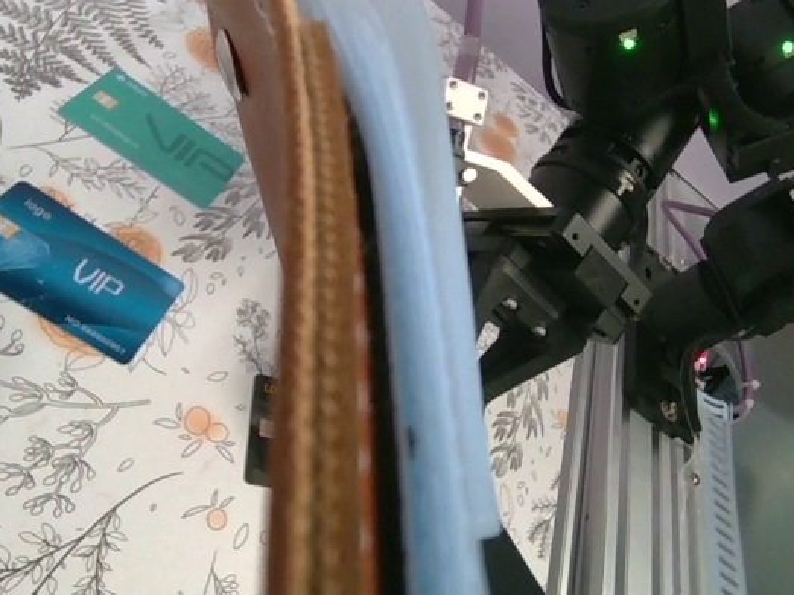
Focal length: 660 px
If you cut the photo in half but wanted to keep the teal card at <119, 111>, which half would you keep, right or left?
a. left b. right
a
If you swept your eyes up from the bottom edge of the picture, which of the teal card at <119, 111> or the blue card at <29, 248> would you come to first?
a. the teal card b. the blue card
b
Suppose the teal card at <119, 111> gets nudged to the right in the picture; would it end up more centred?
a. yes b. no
a
